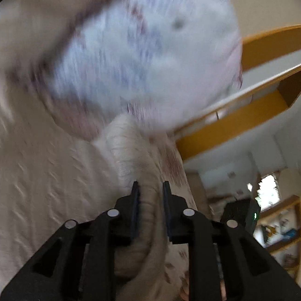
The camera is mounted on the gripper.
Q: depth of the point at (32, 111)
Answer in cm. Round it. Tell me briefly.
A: Estimated at 13 centimeters.
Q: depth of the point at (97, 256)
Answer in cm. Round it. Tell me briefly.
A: Estimated at 5 centimeters.
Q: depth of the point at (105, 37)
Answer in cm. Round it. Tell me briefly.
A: Estimated at 14 centimeters.
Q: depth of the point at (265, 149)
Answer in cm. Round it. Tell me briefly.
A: Estimated at 263 centimeters.
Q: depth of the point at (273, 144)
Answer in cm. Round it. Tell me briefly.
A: Estimated at 251 centimeters.
